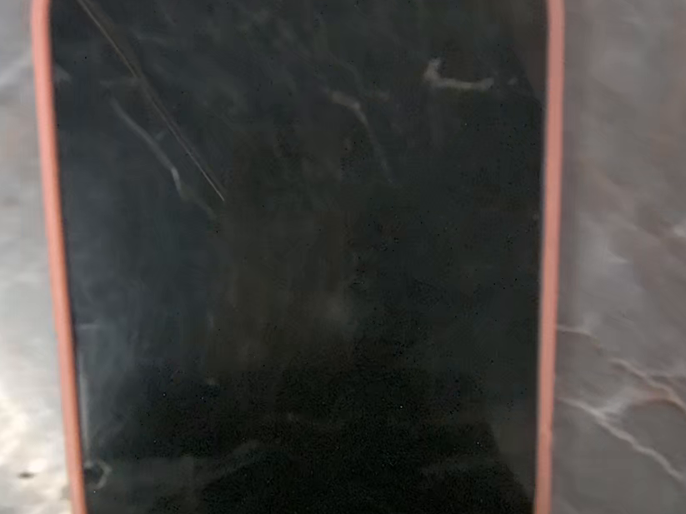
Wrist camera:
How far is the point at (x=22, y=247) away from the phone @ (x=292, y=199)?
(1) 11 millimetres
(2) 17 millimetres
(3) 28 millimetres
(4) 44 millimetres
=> 4
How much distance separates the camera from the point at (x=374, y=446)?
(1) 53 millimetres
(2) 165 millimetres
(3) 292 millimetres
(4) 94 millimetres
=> 4
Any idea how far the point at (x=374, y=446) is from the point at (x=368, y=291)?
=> 25 millimetres
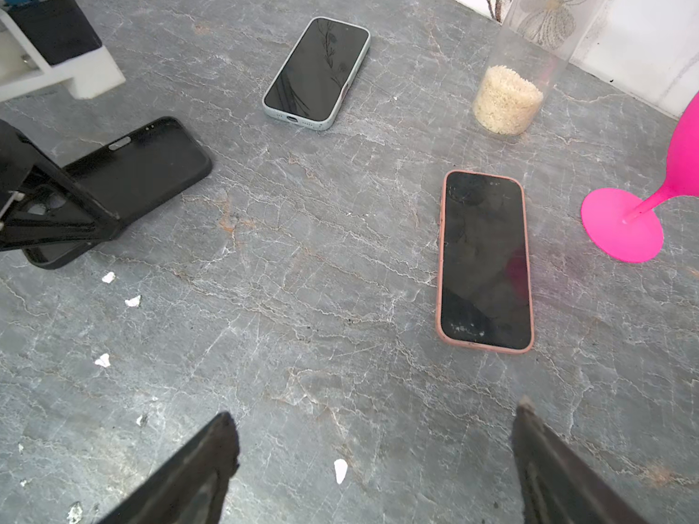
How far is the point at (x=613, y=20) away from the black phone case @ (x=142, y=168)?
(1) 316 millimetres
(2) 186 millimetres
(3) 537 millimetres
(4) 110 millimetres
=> 3
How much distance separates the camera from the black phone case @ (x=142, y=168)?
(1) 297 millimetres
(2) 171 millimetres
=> 1
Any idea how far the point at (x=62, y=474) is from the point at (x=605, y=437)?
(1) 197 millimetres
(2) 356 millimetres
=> 2
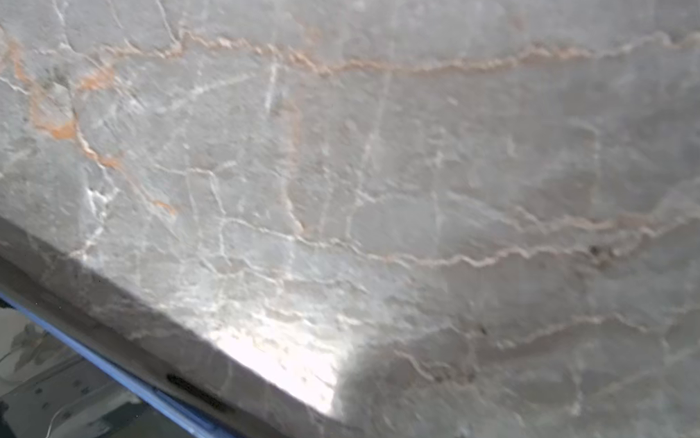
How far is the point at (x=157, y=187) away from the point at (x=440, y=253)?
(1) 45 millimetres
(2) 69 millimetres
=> 2
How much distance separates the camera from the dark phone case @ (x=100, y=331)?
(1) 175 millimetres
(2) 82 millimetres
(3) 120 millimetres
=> 3
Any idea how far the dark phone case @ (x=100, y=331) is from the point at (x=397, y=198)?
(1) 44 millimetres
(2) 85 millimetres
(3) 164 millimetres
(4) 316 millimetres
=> 2
